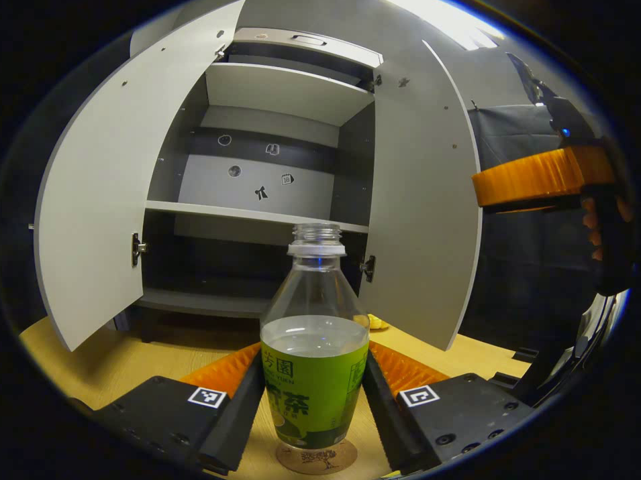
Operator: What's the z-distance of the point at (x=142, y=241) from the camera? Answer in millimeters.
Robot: ~318 millimeters
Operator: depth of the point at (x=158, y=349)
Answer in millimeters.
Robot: ~317 millimeters
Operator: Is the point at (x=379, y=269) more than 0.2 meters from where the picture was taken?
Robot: yes
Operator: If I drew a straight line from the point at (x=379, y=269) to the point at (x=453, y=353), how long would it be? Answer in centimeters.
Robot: ~39.1 centimeters
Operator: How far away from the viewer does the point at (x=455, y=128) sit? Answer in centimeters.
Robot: ~25.3 centimeters
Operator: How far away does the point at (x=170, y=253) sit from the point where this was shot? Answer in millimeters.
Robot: ~525 millimeters
